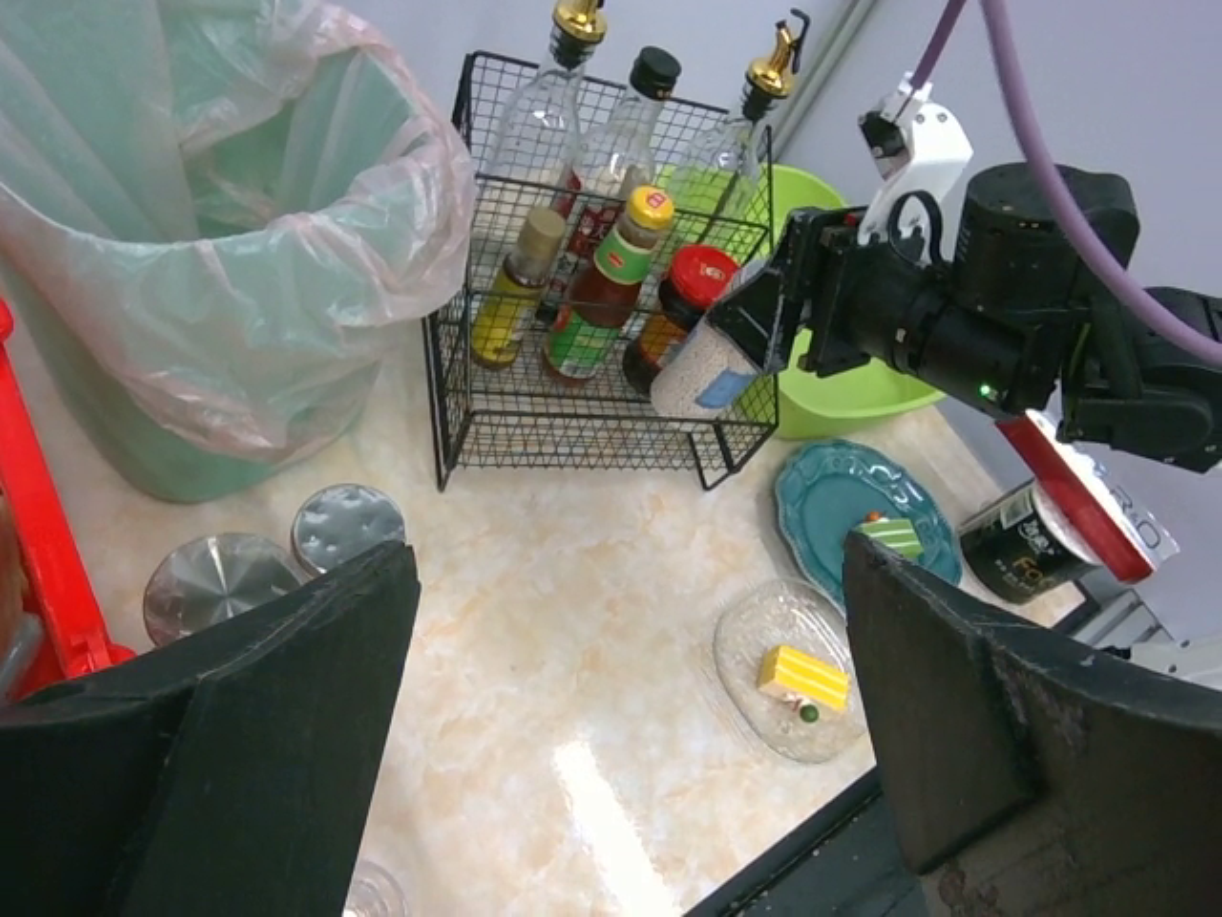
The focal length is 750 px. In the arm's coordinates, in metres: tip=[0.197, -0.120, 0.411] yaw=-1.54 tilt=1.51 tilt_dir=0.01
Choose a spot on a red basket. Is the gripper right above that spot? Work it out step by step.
Red basket: pixel (79, 648)
Where the gripper would land: (402, 855)
Offset right in the image ≈ -0.134 m
Offset up in the image ≈ 0.019 m
Image right, in the arm's axes = (cos(yaw), sin(yaw)) = (cos(-1.54), sin(-1.54)) = (0.031, -1.000)
Image up, in the arm's axes = (-sin(yaw), cos(yaw)) = (1.000, 0.031)
Move = offset right × image right + offset up × image up = -0.134 × (0.031, -1.000) + 0.019 × (1.000, 0.031) = (0.015, 0.135) m
Goal = tip + move = (0.197, -0.120) + (0.015, 0.135) = (0.212, 0.015) m
Distance to move = √(0.015² + 0.135²) = 0.136 m
Lined up (within 0.02 m)? 0.136 ≥ 0.02, so no
